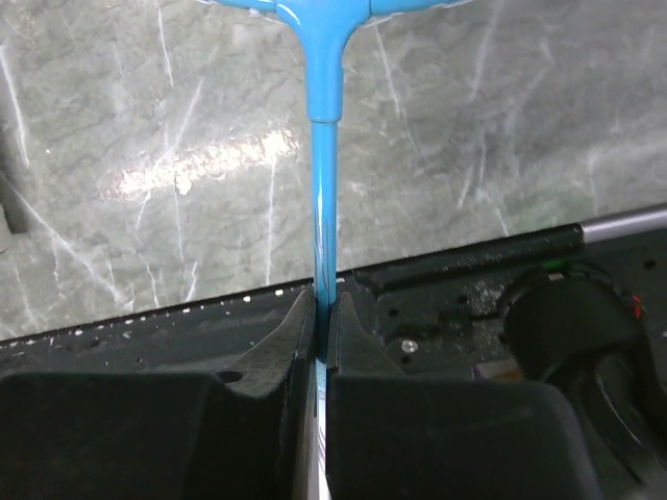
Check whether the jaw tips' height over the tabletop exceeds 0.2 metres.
no
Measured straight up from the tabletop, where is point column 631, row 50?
0.00 metres
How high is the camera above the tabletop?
0.20 metres
